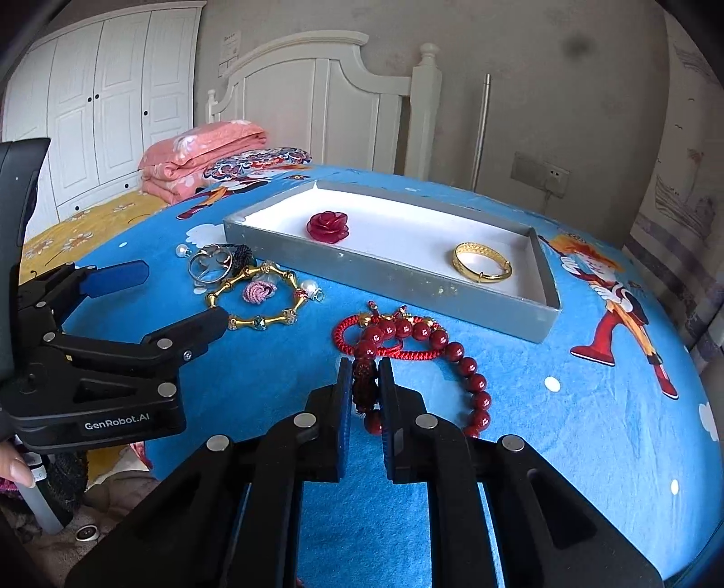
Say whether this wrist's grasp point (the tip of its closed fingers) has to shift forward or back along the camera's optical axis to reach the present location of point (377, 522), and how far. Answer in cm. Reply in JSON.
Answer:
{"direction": "back", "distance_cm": 4.1}

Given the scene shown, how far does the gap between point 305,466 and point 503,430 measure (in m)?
0.113

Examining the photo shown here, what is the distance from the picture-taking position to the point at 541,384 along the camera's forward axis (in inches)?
5.80

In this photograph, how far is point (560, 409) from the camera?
131 millimetres

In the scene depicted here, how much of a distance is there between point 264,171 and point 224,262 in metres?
0.393

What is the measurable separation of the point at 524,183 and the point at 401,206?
2.006 feet

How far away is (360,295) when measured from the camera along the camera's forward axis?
212 millimetres

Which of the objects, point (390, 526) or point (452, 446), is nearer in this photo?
point (452, 446)

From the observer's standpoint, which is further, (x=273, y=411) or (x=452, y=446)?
(x=273, y=411)

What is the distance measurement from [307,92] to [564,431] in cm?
127.8

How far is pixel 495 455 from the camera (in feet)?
0.201

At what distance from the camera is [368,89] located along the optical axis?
775 mm

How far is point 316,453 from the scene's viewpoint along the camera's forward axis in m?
0.065

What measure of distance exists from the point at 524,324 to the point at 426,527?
14.5 cm

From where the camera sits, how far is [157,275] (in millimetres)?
218

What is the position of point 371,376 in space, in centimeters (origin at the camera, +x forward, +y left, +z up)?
(11.8, -0.3, -3.4)

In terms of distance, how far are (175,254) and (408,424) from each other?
0.293 m

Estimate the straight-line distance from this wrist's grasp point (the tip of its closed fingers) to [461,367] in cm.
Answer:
6.0

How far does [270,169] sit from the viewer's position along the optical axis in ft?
1.745

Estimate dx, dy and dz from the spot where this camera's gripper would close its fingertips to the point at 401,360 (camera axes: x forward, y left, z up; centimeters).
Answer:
(3.3, -2.1, 0.0)

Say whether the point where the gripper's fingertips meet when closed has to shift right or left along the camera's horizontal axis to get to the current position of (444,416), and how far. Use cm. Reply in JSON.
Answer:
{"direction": "right", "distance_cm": 4.1}

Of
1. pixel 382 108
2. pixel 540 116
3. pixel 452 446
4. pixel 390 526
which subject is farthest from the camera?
pixel 382 108

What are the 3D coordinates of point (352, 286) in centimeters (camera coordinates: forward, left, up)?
(21.9, 0.9, 1.0)

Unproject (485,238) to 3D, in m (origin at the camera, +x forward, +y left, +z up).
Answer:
(0.307, -0.146, 0.073)

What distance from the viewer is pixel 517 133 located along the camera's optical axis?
62.9 centimetres

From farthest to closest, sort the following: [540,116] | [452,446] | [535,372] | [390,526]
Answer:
[540,116] → [535,372] → [390,526] → [452,446]

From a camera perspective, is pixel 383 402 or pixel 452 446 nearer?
pixel 452 446
